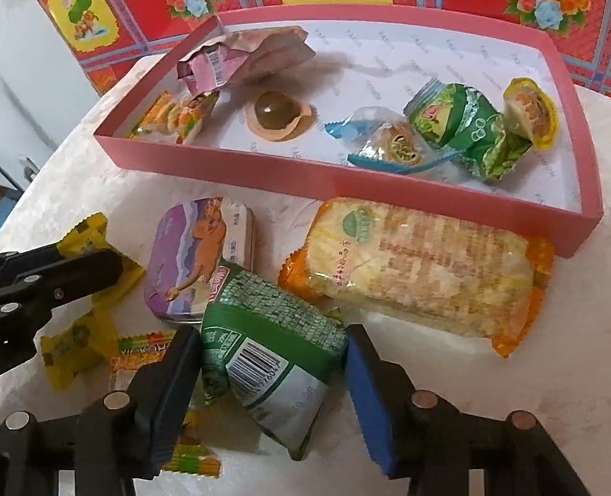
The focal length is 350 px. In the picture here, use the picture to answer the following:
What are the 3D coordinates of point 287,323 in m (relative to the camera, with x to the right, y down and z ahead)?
(-0.005, 0.024, 0.109)

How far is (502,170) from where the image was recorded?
129 millimetres

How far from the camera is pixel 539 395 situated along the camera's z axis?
4.11 inches

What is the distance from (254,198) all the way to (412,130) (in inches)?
3.29

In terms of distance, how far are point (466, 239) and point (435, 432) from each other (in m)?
0.078

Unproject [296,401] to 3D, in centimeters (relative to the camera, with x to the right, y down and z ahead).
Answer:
(-0.2, 4.7, 10.1)

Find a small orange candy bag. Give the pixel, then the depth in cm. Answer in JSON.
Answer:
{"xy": [142, 353], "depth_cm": 12.3}

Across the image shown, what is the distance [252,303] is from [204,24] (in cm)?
26.3

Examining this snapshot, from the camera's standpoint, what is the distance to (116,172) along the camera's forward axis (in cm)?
21.2

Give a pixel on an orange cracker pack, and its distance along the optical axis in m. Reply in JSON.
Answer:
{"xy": [420, 274], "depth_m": 0.118}

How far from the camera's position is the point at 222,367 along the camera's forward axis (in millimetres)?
102

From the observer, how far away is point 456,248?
0.121m

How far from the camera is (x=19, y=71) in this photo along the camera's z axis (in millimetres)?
404

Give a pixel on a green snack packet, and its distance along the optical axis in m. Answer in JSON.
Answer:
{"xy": [273, 345], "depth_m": 0.104}

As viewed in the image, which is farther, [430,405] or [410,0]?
[410,0]

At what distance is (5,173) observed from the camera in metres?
0.531

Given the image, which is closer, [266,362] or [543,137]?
[266,362]

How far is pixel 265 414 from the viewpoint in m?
0.100

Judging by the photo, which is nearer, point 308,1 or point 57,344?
point 57,344

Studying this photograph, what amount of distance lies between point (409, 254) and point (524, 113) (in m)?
0.087
